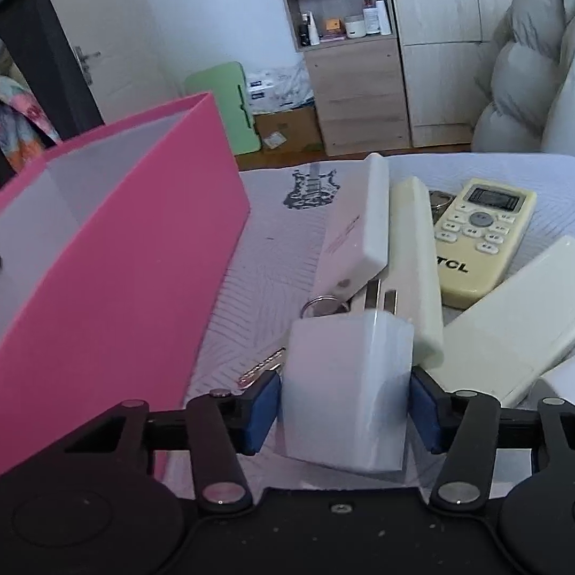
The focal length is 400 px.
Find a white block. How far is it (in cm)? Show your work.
Pixel: (346, 393)
Endpoints: (338, 470), (351, 312)
Size in pixels = sqrt((351 - 338)^2 + (470 - 312)^2) = 159 px
Real size ≈ 5.1 cm
Depth = focal length * real size / size in pixels = 400 * 5.1 / 159 = 12.8 cm
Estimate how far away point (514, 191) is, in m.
0.260
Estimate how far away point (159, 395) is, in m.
0.174
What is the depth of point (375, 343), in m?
0.121
